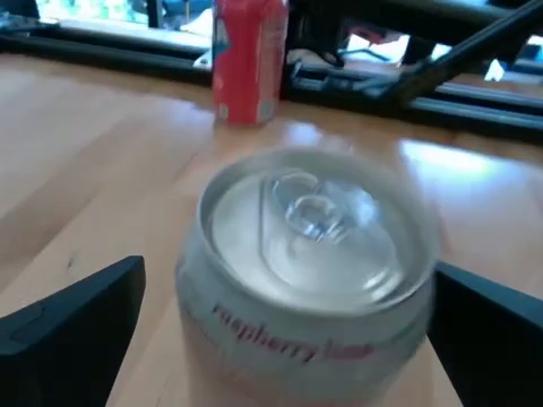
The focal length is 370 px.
the can at pixel (251, 20) relative to gripper: left: 0.0 inches; up: 3.8 inches; forward: 8.8 inches
